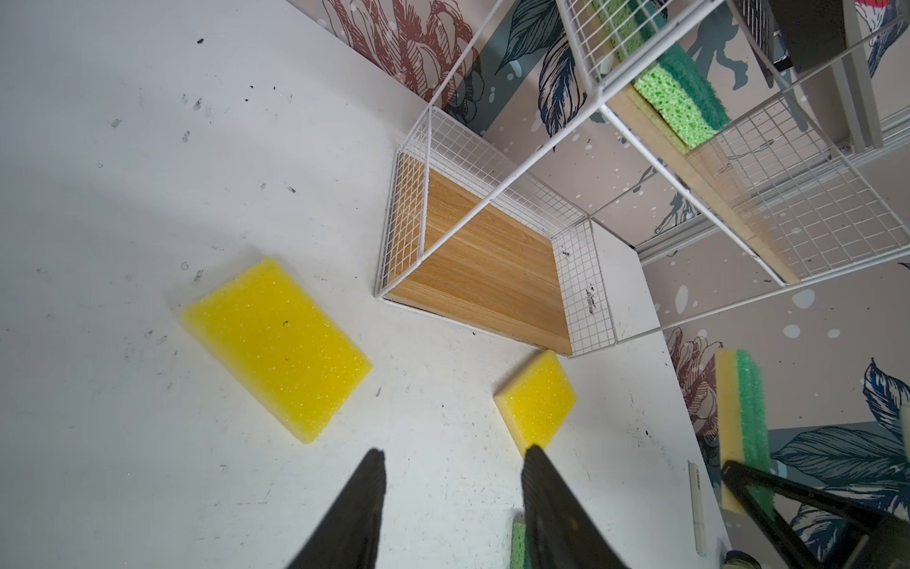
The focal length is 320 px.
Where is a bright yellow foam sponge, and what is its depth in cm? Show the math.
Pixel: (257, 323)
Edge pixels: (222, 286), (341, 405)
Apparent span = sqrt((341 - 222)**2 + (405 - 286)**2) = 168 px
Physical span ~ 11.3 cm
Distance = focal length * physical span / apparent span = 320 * 11.3 / 168 = 21.5 cm
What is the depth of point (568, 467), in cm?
38.4
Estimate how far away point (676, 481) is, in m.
0.52
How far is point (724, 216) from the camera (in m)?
0.22
